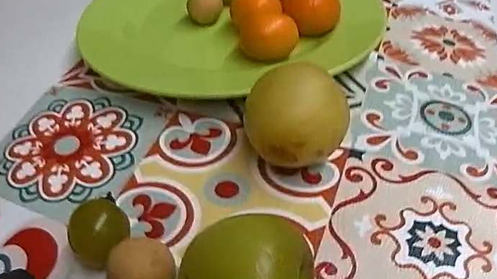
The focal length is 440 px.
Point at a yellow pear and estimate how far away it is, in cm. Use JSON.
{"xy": [296, 114], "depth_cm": 18.9}
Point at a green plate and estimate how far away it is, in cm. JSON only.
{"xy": [140, 43], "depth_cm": 28.4}
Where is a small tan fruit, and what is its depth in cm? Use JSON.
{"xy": [140, 267], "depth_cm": 15.5}
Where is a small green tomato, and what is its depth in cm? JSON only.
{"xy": [98, 232], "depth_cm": 16.6}
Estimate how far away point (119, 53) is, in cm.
26.4
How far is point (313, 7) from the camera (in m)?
0.270
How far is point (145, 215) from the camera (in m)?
0.198
